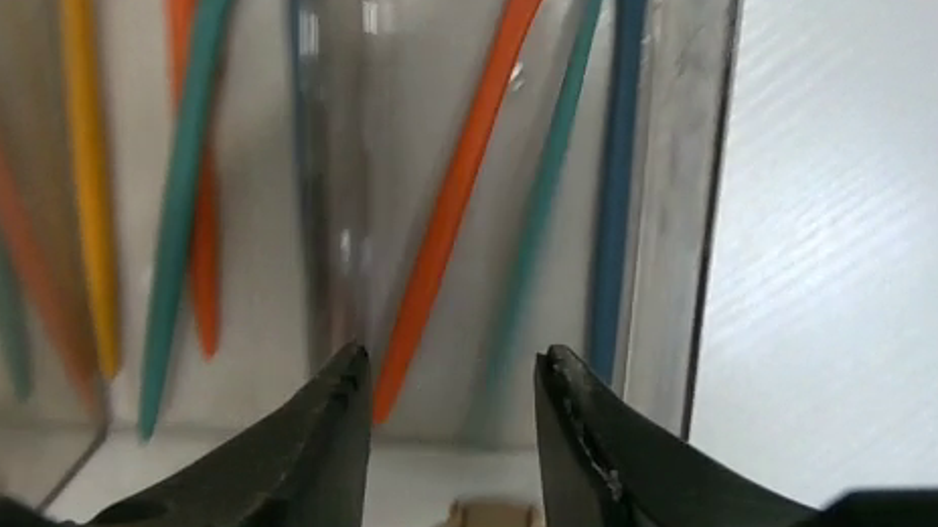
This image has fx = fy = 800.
Which side of the image would the orange knife at (503, 86) move toward on its way to the containers at (712, 47), the left or the right?
=> Right
After the gripper moves 5.8 in in its pointing direction, are the fingertips short of the point level with the containers at (712, 47)? (yes/no)
=> No
